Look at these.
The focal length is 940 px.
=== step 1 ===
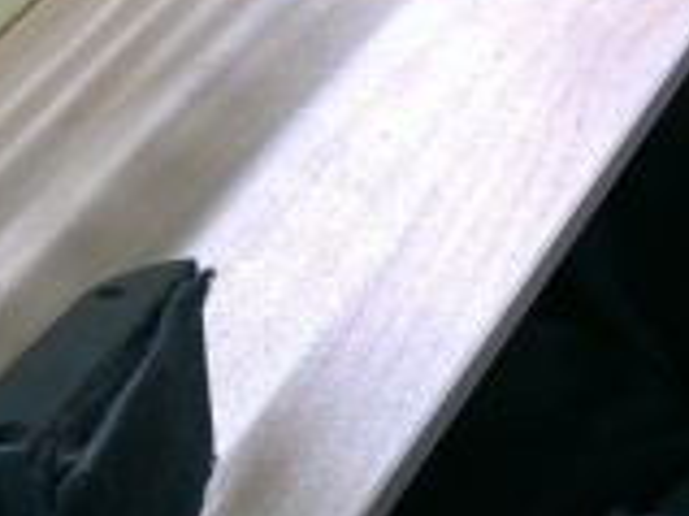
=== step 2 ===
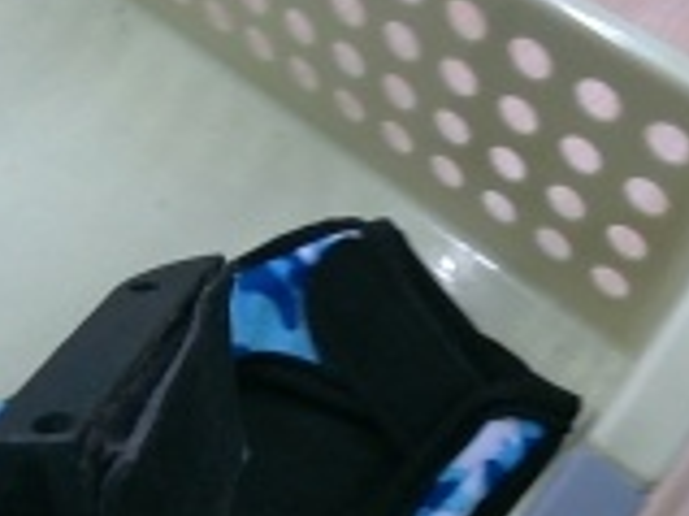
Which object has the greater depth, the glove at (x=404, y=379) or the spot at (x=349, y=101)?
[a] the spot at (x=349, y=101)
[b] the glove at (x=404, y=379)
a

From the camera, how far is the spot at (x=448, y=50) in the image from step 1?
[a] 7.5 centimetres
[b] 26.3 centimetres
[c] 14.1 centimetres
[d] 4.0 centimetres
c

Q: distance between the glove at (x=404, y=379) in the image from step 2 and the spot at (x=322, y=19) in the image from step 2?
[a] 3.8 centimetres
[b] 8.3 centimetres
b

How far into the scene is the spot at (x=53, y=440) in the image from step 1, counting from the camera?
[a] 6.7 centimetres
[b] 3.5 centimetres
a

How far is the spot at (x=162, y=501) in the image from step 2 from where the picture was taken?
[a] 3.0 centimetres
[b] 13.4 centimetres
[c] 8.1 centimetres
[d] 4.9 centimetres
c

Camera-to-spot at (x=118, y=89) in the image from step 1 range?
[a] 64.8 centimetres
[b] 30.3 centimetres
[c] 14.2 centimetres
c

